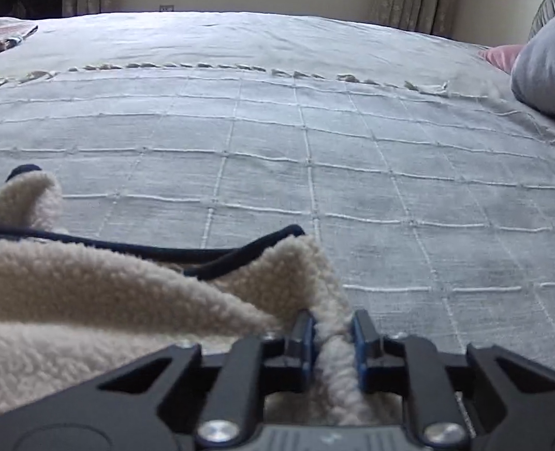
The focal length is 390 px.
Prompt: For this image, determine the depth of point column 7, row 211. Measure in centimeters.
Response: Roughly 16.9 cm.

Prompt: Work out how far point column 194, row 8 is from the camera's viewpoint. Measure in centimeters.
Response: About 184.8 cm from the camera.

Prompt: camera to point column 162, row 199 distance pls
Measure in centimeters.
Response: About 25.4 cm.

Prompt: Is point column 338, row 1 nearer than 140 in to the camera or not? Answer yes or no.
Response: yes

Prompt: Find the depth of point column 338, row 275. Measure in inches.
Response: Estimated at 8.4 in.

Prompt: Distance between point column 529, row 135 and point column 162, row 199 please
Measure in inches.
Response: I'd say 18.4 in.

